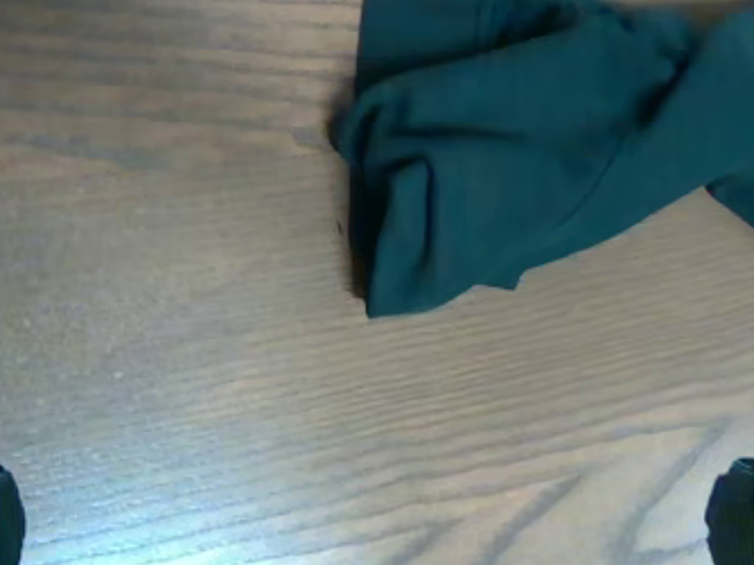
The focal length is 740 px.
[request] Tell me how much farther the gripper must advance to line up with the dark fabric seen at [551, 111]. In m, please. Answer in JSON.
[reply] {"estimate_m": 0.314}
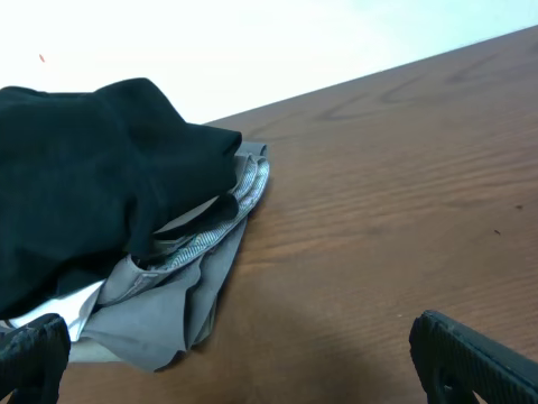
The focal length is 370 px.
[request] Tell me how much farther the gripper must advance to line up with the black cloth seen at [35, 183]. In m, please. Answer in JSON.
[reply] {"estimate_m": 0.119}
